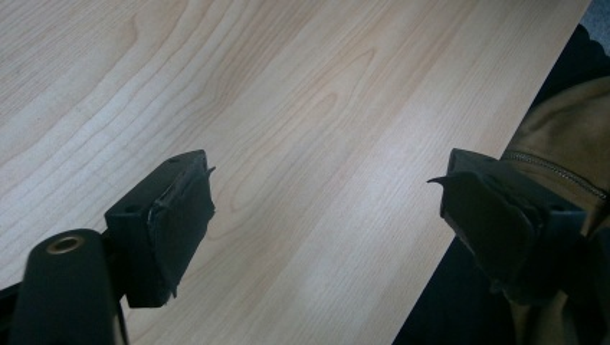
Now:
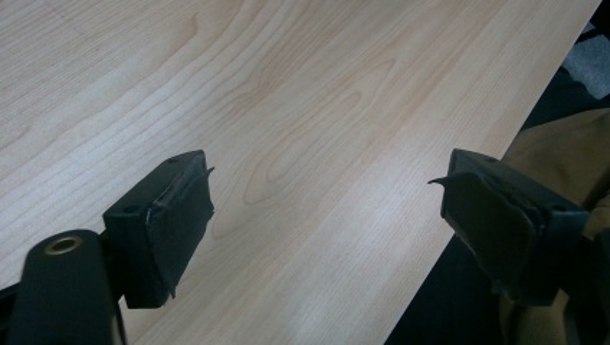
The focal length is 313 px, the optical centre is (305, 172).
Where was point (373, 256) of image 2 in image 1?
[357, 283]
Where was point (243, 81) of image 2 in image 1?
[197, 93]
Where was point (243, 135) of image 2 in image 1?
hidden
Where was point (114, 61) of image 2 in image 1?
[40, 83]
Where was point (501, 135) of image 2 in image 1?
[501, 128]
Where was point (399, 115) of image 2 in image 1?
[382, 116]
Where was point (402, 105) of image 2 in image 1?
[385, 104]
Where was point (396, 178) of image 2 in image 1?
[381, 192]
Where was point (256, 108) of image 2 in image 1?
[214, 125]
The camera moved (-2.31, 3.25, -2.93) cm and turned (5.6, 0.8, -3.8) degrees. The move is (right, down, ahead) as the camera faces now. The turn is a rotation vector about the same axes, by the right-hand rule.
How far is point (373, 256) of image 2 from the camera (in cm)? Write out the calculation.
In image 1: (357, 283)
Lens distortion: small
With the camera's turn undone = (357, 283) rotated by (-5.6, -0.8, 3.8) degrees = (346, 322)
Disparity in y = 322 - 256 = 66 px
Pixels from centre = 322 - 172 = 150 px
Depth = (focal length * move down - pixels from centre * move ahead) / disparity = (313 * 3.25 - 150 * (-2.93)) / 66 = (1017.25 - (-439.5)) / 66 = 1456.75 / 66 = 22.1 cm
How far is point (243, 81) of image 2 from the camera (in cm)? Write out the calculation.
In image 1: (197, 93)
Lens distortion: small
With the camera's turn undone = (197, 93) rotated by (-5.6, -0.8, 3.8) degrees = (199, 118)
Disparity in x = 199 - 243 = -44 px
Pixels from centre = 199 - 305 = -106 px
Depth = (focal length * move right - pixels from centre * move ahead) / disparity = (313 * (-2.31) - (-106) * (-2.93)) / (-44) = (-723.03 - 310.58) / (-44) = -1033.61 / (-44) = 23.5 cm
